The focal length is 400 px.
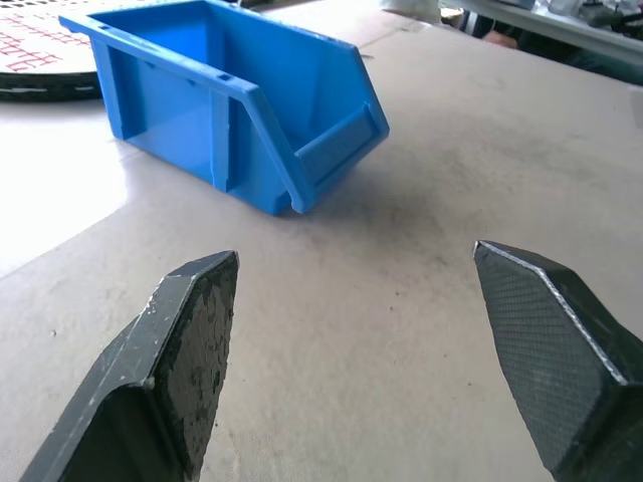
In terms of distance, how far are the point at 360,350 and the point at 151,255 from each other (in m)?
0.114

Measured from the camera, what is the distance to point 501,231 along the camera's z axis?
25.4 cm

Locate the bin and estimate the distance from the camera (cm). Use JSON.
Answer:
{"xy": [230, 100], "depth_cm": 18.7}

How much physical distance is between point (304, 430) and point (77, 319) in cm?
10.6

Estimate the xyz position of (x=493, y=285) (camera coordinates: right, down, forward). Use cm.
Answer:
(4.1, 1.0, 9.4)

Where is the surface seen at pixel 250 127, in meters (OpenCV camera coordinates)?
(-0.035, -0.057, 0.196)

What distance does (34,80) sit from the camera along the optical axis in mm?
261

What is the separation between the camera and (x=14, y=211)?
20.7 cm

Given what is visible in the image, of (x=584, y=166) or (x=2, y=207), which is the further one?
(x=584, y=166)

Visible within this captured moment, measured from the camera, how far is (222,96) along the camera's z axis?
185 mm

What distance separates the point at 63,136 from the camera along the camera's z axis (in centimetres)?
26.1

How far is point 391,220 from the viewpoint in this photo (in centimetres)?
24.9

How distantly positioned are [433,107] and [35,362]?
0.369 m

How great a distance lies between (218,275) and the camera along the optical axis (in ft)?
0.281

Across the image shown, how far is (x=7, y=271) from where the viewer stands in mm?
179

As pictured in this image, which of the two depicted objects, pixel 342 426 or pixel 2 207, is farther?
pixel 2 207

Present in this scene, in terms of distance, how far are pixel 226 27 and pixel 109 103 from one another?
93 mm

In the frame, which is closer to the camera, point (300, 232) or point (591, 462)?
point (591, 462)
